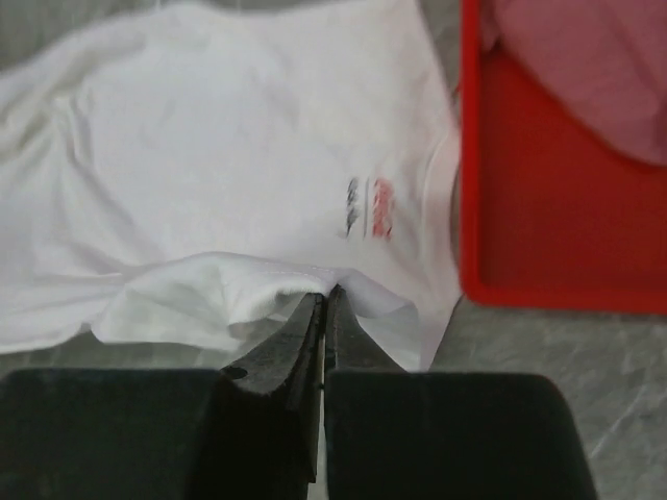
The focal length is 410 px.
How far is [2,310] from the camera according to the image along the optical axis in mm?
443

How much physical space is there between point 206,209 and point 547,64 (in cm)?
37.3

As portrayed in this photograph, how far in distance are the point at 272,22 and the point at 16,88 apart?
12.38 inches

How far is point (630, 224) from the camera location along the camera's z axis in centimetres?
38.4

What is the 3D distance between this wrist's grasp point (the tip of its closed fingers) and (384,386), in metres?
0.117

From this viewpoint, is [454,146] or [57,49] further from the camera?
[57,49]

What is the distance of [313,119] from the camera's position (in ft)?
1.424

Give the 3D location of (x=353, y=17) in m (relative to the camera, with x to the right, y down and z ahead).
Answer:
(0.013, -0.252, 0.444)

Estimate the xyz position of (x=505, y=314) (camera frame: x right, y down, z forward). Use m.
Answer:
(0.156, 0.063, 0.388)

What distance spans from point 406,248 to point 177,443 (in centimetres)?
38.3

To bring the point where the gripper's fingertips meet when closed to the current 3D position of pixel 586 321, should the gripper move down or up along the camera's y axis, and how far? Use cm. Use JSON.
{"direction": "down", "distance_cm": 5.0}

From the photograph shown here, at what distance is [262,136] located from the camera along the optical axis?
0.438 m

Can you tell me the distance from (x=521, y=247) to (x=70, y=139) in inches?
19.78

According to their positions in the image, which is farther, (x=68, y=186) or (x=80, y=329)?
(x=68, y=186)

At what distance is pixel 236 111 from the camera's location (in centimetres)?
44.5

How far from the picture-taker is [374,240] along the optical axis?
1.345 ft

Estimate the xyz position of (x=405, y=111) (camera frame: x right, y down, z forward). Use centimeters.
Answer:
(6.6, -14.1, 42.4)

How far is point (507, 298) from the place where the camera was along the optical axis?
0.326 m

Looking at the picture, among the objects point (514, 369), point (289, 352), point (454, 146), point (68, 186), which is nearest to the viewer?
point (289, 352)

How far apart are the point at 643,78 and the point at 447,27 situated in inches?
7.58

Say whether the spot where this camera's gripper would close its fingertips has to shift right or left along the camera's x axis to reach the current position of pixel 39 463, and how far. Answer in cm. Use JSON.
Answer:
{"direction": "left", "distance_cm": 1.7}

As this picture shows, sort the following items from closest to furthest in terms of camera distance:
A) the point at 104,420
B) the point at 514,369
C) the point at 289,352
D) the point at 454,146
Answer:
the point at 104,420 < the point at 289,352 < the point at 514,369 < the point at 454,146

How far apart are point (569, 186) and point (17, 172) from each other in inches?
23.50

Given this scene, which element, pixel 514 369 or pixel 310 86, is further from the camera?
pixel 310 86

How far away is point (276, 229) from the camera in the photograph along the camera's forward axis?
422 millimetres

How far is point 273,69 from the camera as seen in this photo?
1.465 ft

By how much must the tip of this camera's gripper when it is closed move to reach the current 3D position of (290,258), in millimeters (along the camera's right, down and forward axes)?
(-47, -7, 267)
